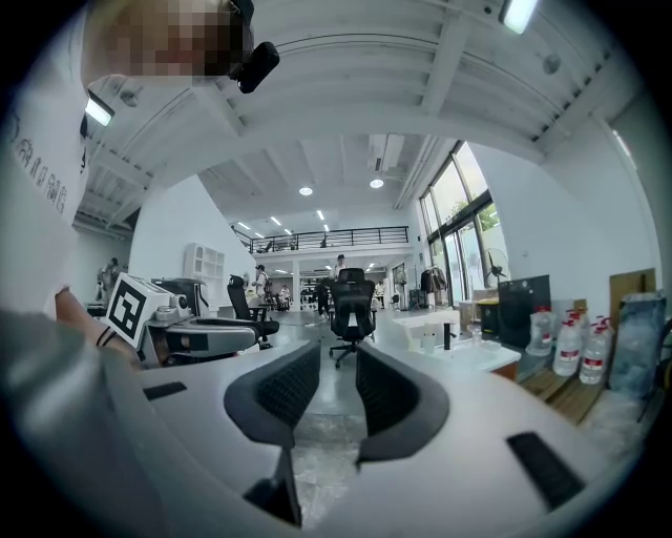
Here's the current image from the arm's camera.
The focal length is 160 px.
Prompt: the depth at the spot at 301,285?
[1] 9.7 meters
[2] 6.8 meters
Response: [2] 6.8 meters

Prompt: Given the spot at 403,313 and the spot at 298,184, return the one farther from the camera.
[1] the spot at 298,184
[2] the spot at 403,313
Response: [1] the spot at 298,184

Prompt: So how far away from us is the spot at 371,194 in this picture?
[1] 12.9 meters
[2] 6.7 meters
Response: [2] 6.7 meters

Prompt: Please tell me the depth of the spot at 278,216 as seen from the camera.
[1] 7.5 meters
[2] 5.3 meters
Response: [1] 7.5 meters

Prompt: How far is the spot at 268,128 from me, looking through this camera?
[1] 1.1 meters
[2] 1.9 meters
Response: [1] 1.1 meters

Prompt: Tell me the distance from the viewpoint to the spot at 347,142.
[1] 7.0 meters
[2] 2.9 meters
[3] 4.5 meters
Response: [3] 4.5 meters

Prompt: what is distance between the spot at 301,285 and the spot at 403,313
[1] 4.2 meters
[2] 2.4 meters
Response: [1] 4.2 meters

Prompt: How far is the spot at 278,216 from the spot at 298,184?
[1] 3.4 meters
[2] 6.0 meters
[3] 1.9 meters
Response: [3] 1.9 meters

